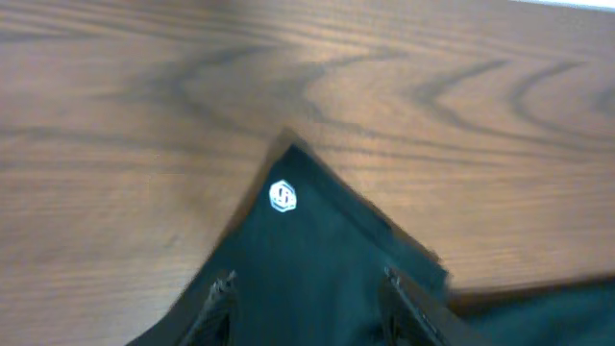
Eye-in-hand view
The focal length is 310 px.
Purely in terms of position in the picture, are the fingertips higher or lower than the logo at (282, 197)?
In the picture, the fingertips appear lower than the logo at (282, 197).

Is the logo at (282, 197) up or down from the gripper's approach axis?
The gripper should go down.

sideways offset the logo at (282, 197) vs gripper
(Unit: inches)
Approximately 0.7 in left.

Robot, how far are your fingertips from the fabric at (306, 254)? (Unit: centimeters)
10.9 cm in a straight line.

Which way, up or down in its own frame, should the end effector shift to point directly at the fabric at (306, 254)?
Go down.

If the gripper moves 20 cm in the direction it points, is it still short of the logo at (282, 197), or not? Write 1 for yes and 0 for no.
0

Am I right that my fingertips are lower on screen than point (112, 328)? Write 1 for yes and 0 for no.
0.

